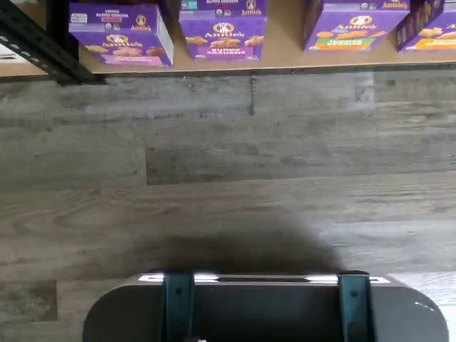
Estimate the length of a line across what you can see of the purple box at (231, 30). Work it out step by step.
Real size ≈ 13.7 cm
Opposite edges: (182, 30), (265, 30)
Apparent size = 265 - 182 = 83 px
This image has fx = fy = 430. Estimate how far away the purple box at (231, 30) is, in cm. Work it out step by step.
Depth = focal length × real size / apparent size = 430 × 13.7 / 83 = 71.0 cm
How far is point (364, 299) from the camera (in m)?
0.564
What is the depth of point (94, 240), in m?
0.931
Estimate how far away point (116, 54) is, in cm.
78.7
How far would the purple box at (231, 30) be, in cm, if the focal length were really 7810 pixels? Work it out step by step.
Depth = focal length × real size / apparent size = 7810 × 13.7 / 83 = 1289.1 cm
